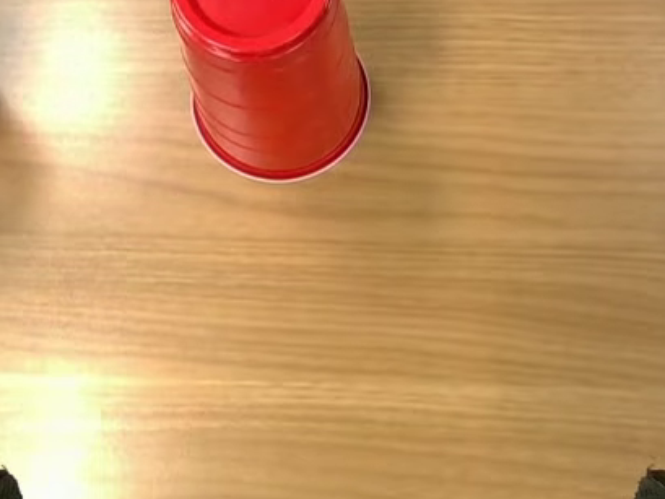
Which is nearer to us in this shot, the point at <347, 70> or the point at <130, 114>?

It's the point at <347, 70>.

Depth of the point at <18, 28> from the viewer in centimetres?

Depth: 35.7 cm.

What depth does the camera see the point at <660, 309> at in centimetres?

Depth: 32.8 cm.

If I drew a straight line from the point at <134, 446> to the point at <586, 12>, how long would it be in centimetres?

About 33.9 cm, straight-line.

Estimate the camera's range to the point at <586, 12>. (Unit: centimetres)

Maybe 35.5 cm.

